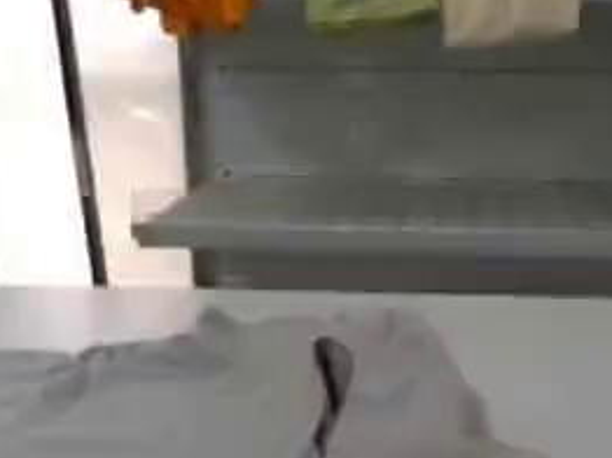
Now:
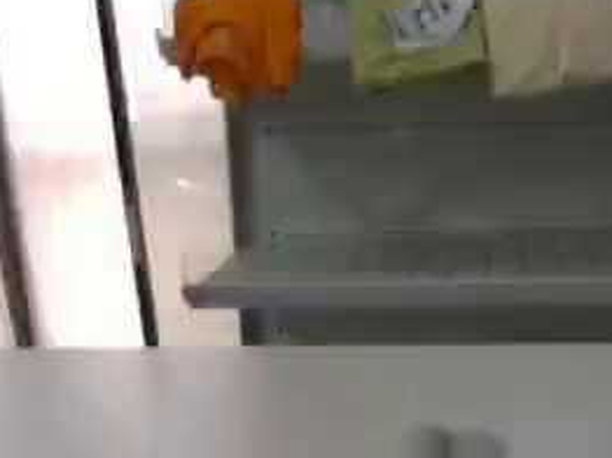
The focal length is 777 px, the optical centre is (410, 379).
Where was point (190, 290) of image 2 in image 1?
[139, 228]
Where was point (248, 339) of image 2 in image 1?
[201, 281]
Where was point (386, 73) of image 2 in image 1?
[340, 16]
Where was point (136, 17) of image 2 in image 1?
out of view
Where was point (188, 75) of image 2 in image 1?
[137, 8]
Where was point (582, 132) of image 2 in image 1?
[536, 84]
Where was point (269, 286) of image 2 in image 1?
[220, 227]
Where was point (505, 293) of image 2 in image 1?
[453, 243]
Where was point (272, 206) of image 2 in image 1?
[225, 146]
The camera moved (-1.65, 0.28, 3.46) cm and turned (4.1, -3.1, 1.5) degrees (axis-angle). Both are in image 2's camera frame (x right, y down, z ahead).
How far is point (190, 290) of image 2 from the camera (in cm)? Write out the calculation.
Same point in image 1: (139, 228)
Lens distortion: small
Without the rotation = (139, 228) rotated by (-4.1, 3.1, -1.5) degrees = (185, 293)
Shift in x = 185 - 190 = -5 px, too small to triangulate
Depth by eye ≈ 120.4 cm
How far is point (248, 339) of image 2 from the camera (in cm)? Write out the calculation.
Same point in image 1: (201, 281)
Lens distortion: small
Without the rotation = (201, 281) rotated by (-4.1, 3.1, -1.5) degrees = (245, 343)
Shift in y = 343 - 339 = 4 px, too small to triangulate
Depth by eye ≈ 159.9 cm
